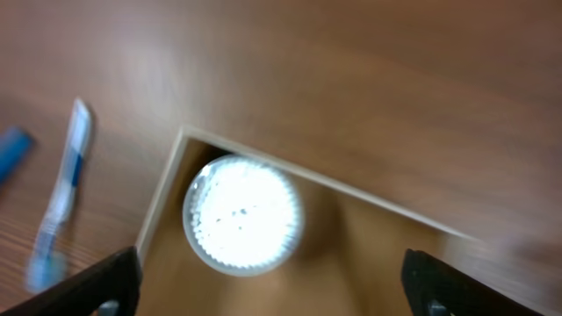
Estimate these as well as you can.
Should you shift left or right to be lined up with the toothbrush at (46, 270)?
Left.
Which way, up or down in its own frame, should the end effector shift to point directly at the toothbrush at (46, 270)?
Down.
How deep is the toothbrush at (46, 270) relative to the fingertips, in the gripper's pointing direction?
127 mm.
